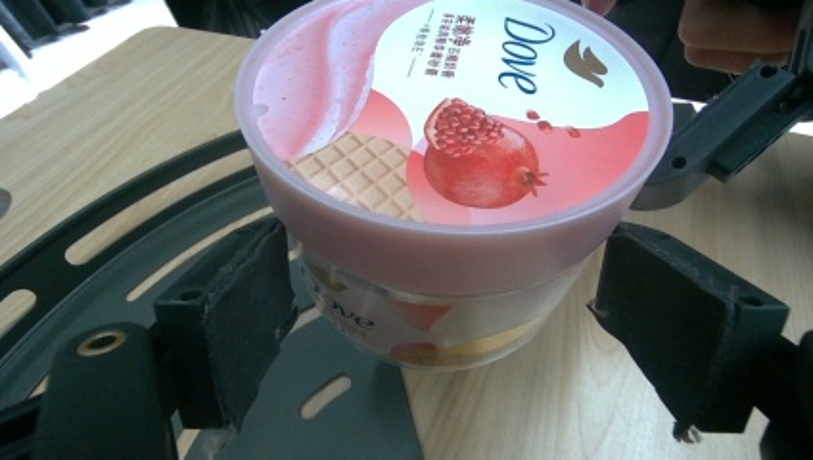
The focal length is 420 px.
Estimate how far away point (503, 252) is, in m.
0.06
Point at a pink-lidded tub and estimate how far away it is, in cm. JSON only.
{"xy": [455, 121], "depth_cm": 7.4}
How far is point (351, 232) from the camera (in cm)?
6.7
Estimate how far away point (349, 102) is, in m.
0.08
